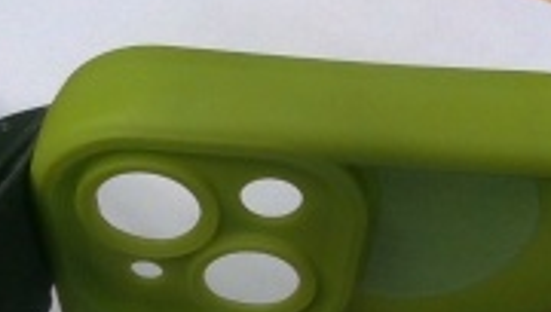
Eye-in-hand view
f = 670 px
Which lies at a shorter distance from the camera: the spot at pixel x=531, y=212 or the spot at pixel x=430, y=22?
spot at pixel x=531, y=212
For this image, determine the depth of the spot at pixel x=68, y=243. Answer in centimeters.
8.1
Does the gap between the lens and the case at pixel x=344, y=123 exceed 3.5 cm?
yes
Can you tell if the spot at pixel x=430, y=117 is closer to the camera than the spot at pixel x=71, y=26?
yes
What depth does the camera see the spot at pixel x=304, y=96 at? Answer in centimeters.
7.3
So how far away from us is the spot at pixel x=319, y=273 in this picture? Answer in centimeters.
8.2
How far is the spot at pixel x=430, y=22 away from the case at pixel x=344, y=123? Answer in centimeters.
36.0
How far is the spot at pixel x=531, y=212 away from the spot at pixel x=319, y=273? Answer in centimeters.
2.5
